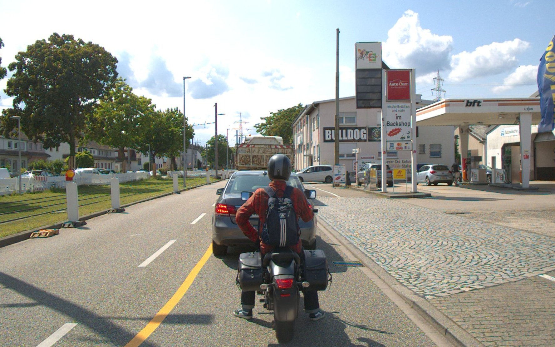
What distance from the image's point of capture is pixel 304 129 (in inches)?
2630

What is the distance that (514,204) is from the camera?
61.5 ft

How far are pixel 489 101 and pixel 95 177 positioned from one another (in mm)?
32954

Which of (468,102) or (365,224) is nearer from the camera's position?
(365,224)

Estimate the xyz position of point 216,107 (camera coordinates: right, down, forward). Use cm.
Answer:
(-845, -872, 6977)

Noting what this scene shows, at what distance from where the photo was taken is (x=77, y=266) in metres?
8.17

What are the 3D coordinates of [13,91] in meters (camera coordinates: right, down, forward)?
(-20.56, -6.07, 39.04)

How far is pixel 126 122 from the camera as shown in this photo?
55552 millimetres

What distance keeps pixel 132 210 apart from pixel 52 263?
34.4 ft

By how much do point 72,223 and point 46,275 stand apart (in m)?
7.06

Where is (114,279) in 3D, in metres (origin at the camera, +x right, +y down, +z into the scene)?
(-2.25, 1.40, 6.99)

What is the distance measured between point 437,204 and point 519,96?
13.4 m

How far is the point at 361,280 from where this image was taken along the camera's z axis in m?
7.04

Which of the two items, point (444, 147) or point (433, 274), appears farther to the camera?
point (444, 147)

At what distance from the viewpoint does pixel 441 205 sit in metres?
18.4

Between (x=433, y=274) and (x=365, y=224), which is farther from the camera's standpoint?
(x=365, y=224)

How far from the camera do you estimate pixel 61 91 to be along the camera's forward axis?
37554 millimetres

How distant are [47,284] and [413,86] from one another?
72.1 feet

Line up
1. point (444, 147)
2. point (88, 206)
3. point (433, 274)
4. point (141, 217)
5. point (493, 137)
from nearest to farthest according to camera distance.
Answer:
point (433, 274) < point (141, 217) < point (88, 206) < point (493, 137) < point (444, 147)

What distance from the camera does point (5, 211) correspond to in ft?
65.1

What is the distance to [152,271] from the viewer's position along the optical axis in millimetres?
7592

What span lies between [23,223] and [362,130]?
38.7 m

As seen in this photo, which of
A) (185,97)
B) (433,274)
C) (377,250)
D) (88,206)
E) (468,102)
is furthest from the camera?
(185,97)
